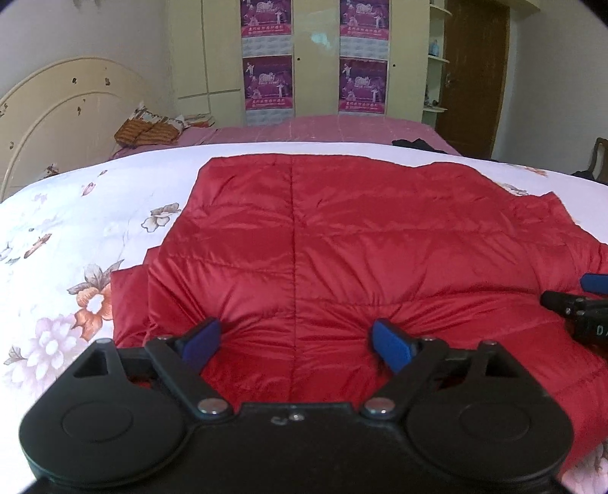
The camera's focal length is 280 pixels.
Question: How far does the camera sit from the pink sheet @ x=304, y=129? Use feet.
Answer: 4.6 ft.

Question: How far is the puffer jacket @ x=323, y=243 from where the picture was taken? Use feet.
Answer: 0.6 ft.

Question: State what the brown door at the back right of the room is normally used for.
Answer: It is normally used to close off or give access to a room or space.

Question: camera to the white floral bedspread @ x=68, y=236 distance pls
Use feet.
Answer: 0.8 ft.

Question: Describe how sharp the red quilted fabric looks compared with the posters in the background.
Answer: The red fabric's folds and seams look fairly clear, while the posters' fine print is too soft to read.

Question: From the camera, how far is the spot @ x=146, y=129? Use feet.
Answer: 4.3 ft.

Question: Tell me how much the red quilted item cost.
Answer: The photo can't show what it cost, so I can't tell.

